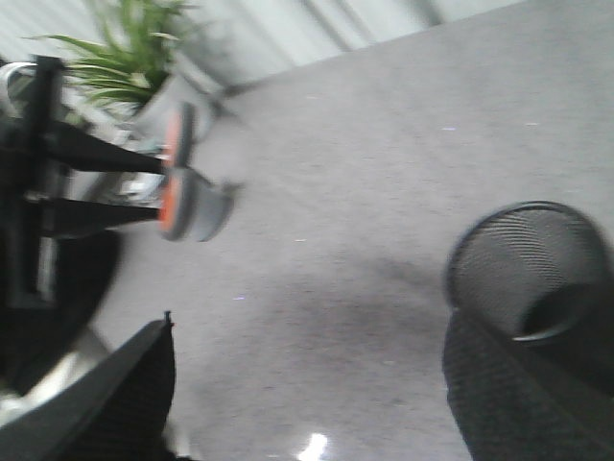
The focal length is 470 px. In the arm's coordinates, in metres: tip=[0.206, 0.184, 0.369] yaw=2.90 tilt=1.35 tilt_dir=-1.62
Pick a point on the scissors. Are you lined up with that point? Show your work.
Scissors: pixel (186, 188)
Where the gripper would land, going straight down: below the picture
Gap right in the picture ≈ -0.102 m
Gap up in the picture ≈ 0.178 m
Picture right, in the arm's axes = (cos(yaw), sin(yaw)) = (cos(2.90), sin(2.90)) = (-0.971, 0.239)
Picture up, in the arm's axes = (-sin(yaw), cos(yaw)) = (-0.239, -0.971)
Move = gap right × picture right + gap up × picture up = -0.102 × (-0.971, 0.239) + 0.178 × (-0.239, -0.971) = (0.056, -0.197) m
New position = tip + move = (0.206, 0.184) + (0.056, -0.197) = (0.262, -0.013) m
Length of the move = √(0.056² + (-0.197)²) = 0.205 m
Lined up (within 0.02 m)? 0.205 ≥ 0.02, so no
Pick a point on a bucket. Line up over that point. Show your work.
Bucket: pixel (533, 274)
Where the gripper would land, going straight down: below the picture
Gap right in the picture ≈ 0.033 m
Gap up in the picture ≈ 0.159 m
Picture right, in the arm's axes = (cos(yaw), sin(yaw)) = (cos(2.90), sin(2.90)) = (-0.971, 0.239)
Picture up, in the arm's axes = (-sin(yaw), cos(yaw)) = (-0.239, -0.971)
Move = gap right × picture right + gap up × picture up = 0.033 × (-0.971, 0.239) + 0.159 × (-0.239, -0.971) = (-0.070, -0.147) m
New position = tip + move = (0.206, 0.184) + (-0.070, -0.147) = (0.136, 0.037) m
Length of the move = √((-0.070)² + (-0.147)²) = 0.163 m
Lined up already (within 0.02 m)? 0.163 ≥ 0.02, so no
